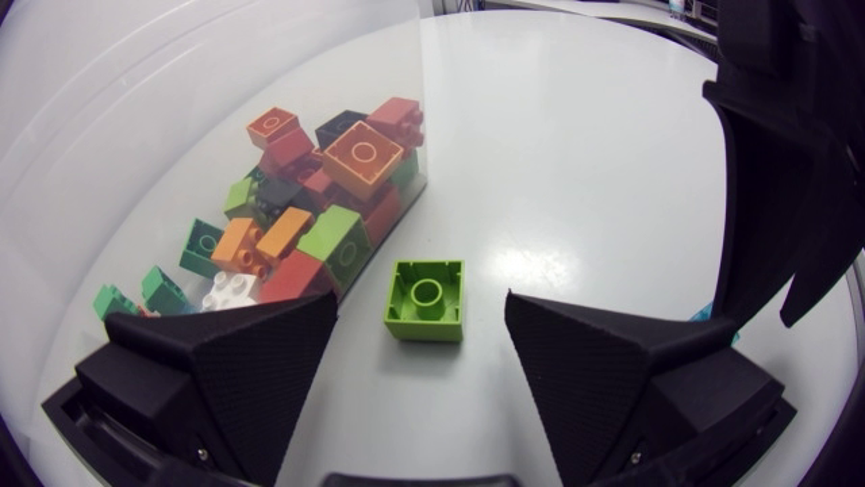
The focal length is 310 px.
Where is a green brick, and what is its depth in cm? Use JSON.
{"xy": [425, 296], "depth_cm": 13.4}
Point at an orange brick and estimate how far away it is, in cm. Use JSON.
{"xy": [361, 157], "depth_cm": 13.6}
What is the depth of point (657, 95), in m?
0.26
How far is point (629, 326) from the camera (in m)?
0.05
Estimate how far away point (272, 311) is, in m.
0.07
